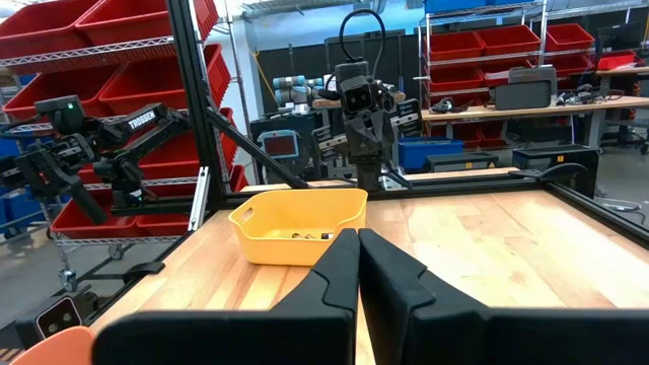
Question: Depth to the spot at x=343, y=74, please. I need it in m. Just the number.
Answer: 0.59

Question: For the log: distance between the spot at x=346, y=248 and the spot at x=472, y=143, in m? Just the number.
Answer: 3.44

Question: I'd like the distance from the camera to the spot at x=569, y=114. I need it in m. Just the number.
Answer: 2.77

